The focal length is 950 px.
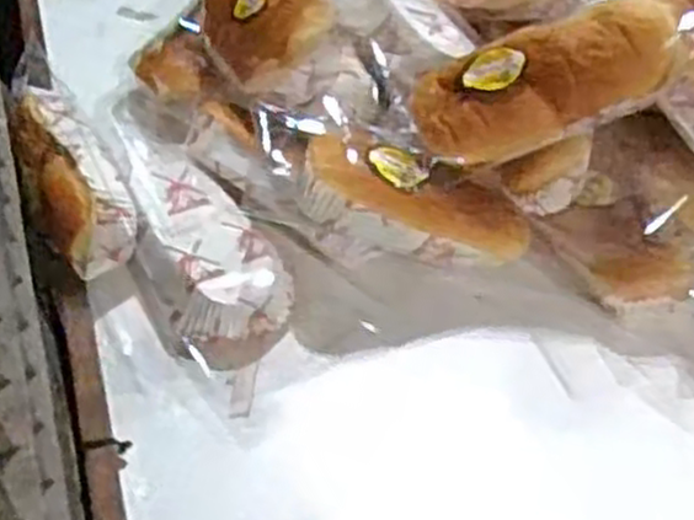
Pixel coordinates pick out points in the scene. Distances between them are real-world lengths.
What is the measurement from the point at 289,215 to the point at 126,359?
0.134m

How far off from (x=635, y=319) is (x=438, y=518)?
18.6 centimetres

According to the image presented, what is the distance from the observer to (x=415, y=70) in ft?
2.029

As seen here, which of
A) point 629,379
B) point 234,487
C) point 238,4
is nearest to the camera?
point 234,487

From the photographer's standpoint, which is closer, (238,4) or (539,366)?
(539,366)

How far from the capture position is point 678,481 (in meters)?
0.528

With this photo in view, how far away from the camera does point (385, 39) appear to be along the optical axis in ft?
2.097

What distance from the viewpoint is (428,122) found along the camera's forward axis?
563 millimetres

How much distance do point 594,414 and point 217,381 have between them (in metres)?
0.223

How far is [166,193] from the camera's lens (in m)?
0.603

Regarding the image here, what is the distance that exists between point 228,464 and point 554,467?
0.183 meters

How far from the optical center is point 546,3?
0.635m

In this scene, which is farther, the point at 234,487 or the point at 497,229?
the point at 497,229

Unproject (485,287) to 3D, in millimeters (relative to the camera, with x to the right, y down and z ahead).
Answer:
(88, 17, 608)

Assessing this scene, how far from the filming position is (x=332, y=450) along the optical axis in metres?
0.532

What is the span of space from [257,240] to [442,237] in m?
0.114

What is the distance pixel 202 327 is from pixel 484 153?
7.71 inches

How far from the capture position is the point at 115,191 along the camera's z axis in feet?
1.884

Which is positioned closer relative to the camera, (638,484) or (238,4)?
(638,484)

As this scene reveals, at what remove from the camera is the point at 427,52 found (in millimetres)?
613

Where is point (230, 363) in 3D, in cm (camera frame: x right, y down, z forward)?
(-7.0, 6.2, 56.9)

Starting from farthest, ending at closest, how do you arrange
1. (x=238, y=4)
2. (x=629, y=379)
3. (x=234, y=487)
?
(x=238, y=4), (x=629, y=379), (x=234, y=487)

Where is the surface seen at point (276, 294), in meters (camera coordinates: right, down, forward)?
(-0.044, 0.021, 0.580)
